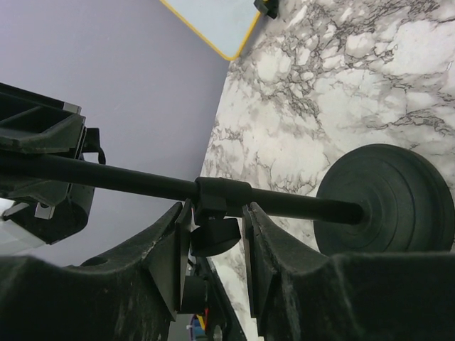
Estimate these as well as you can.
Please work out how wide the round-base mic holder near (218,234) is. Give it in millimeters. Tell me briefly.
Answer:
Around 25 millimeters across.
